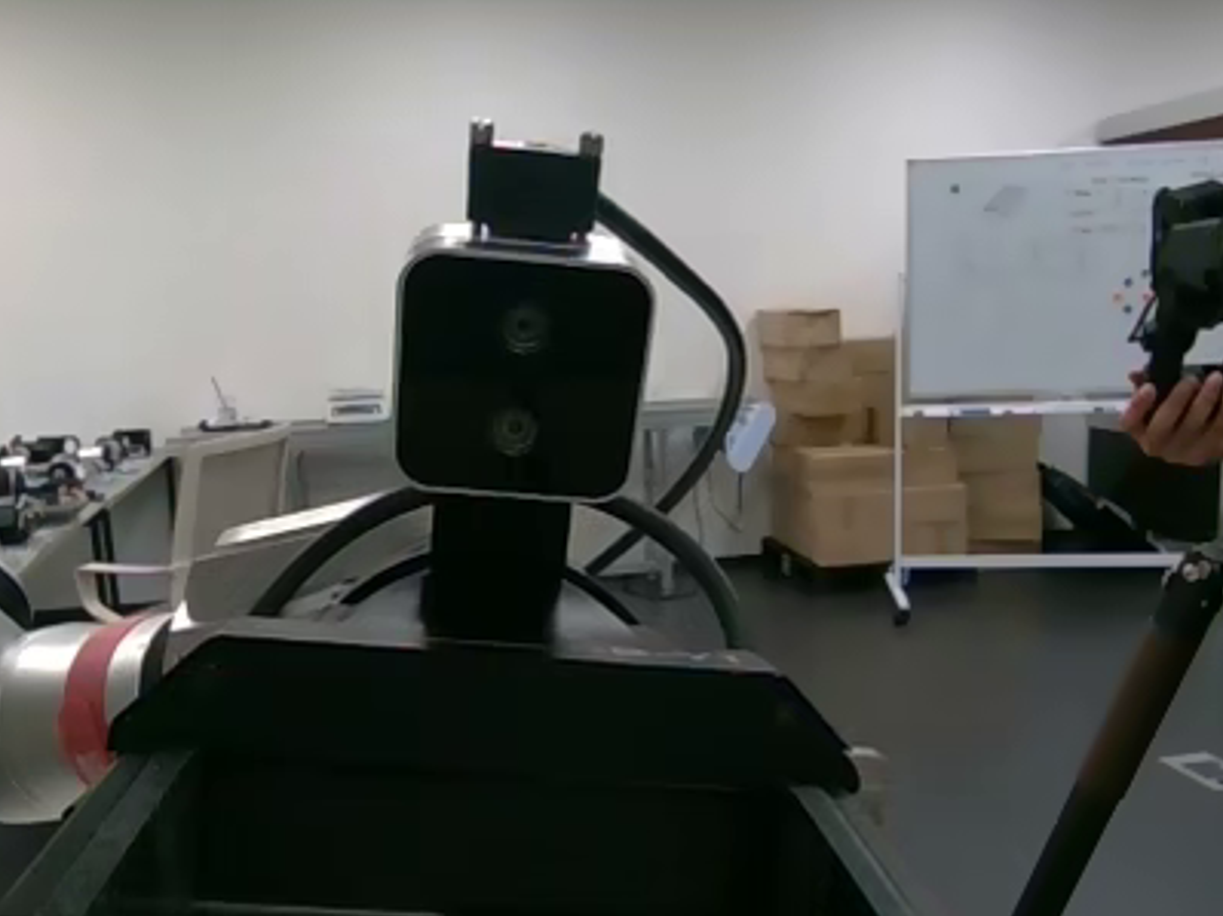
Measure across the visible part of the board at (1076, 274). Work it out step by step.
Physical span: about 90.1 cm
Endpoints: (1071, 151), (1081, 396)
Apparent span = sqrt((1081 - 1071)^2 + (396 - 151)^2) = 245 px
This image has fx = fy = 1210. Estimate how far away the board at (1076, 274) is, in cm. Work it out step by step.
Depth = focal length * physical span / apparent span = 1210 * 90.1 / 245 = 445.0 cm
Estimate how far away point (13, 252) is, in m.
4.843
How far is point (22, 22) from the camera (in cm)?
477.1
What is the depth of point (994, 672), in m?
3.965
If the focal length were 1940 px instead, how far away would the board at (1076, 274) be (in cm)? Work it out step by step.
Depth = focal length * physical span / apparent span = 1940 * 90.1 / 245 = 713.4 cm
